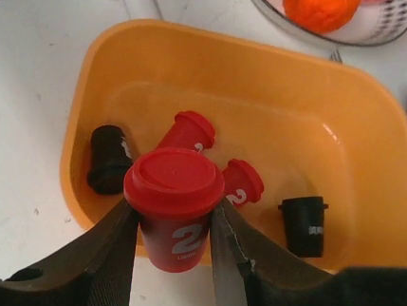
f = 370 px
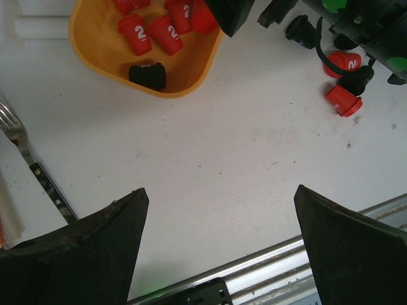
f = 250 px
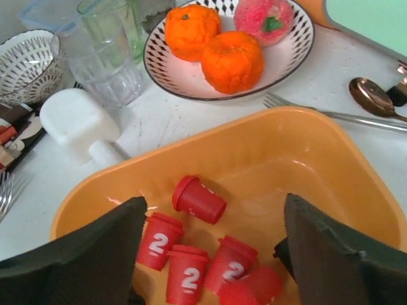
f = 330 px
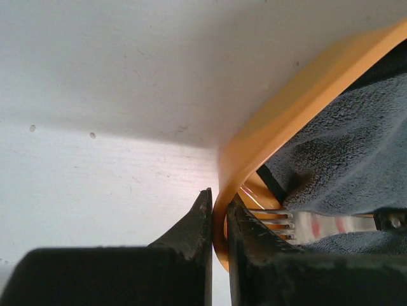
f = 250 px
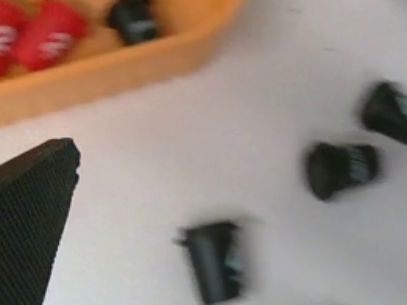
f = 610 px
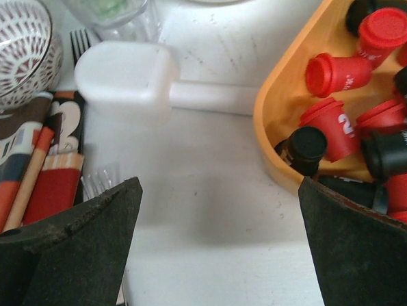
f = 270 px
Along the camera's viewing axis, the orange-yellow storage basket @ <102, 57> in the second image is 332 mm out.
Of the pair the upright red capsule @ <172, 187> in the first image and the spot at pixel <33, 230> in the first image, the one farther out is the spot at pixel <33, 230> in the first image.
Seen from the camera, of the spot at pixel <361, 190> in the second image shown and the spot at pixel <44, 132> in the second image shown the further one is the spot at pixel <361, 190> in the second image shown.
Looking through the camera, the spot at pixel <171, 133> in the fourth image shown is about 168 mm away.
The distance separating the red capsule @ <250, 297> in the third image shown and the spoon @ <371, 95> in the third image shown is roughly 236 mm.
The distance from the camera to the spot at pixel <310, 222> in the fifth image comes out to 370 mm.
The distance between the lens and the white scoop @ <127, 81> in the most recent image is 217 mm.
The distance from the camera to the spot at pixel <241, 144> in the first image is 316 mm.
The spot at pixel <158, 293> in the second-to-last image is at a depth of 351 mm.
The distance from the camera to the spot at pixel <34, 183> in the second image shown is 330 mm.
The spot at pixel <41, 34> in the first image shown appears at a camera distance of 305 mm.
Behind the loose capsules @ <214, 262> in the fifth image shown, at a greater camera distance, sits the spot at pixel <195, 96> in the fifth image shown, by 66 mm.
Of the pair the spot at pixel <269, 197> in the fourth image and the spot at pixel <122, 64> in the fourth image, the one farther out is the spot at pixel <269, 197> in the fourth image.
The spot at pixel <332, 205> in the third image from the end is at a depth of 169 mm.
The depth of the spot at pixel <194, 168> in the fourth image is 180 mm.
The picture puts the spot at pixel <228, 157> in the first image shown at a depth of 307 mm.
